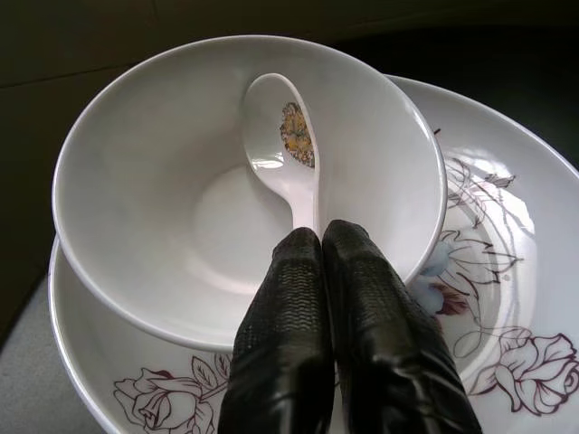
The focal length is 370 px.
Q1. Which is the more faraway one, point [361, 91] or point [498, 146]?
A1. Point [498, 146].

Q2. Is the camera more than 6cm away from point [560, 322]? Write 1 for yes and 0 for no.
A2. 1

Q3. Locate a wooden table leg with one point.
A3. This image doesn't seem to have a wooden table leg in it.

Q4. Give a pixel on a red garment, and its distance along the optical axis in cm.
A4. This image doesn't seem to have a red garment in it.

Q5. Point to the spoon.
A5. [288, 149]

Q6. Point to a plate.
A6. [507, 299]

